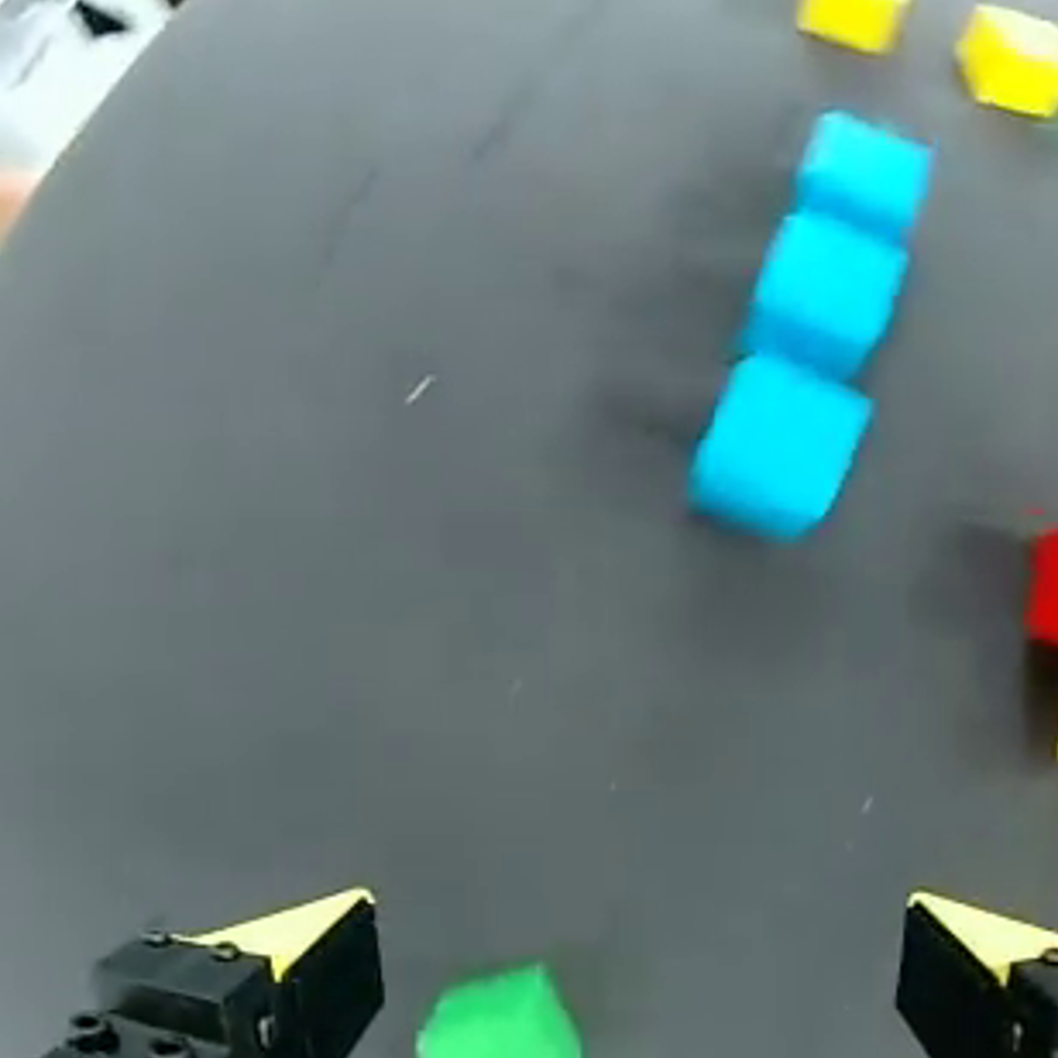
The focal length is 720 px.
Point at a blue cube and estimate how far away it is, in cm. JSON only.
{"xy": [778, 451], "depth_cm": 15.0}
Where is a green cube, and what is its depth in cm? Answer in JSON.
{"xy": [503, 1045], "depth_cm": 14.6}
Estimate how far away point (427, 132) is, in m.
0.188
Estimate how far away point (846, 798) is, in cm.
17.8
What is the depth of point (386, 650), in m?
0.179
